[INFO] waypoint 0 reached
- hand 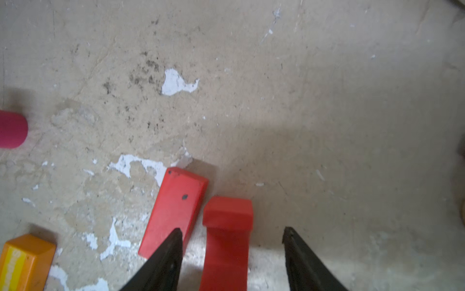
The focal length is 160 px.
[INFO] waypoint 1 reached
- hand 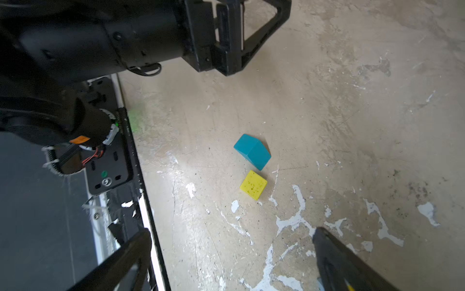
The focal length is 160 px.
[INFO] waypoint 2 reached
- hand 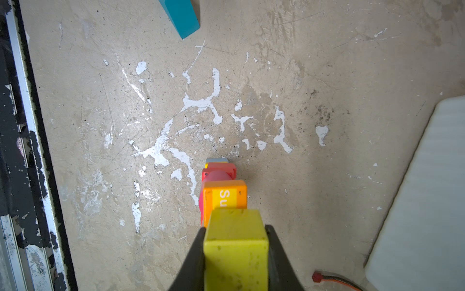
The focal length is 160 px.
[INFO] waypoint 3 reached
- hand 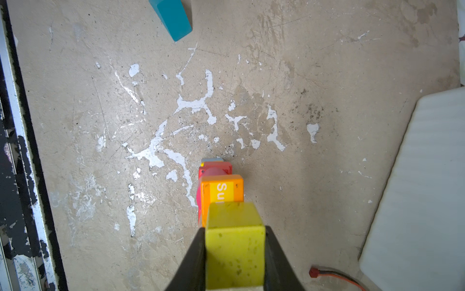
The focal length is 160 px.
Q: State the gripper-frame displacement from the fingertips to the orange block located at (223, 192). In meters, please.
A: Left 0.005 m, up 0.014 m and forward 0.021 m
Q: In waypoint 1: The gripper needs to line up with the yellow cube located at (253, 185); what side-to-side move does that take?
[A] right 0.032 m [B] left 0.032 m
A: A
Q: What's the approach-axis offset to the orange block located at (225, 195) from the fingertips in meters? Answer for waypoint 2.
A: 0.017 m
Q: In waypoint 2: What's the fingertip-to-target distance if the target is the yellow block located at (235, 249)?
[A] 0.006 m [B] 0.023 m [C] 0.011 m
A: B
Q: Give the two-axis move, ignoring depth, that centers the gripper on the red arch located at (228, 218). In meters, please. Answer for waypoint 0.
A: Left 0.001 m and up 0.009 m
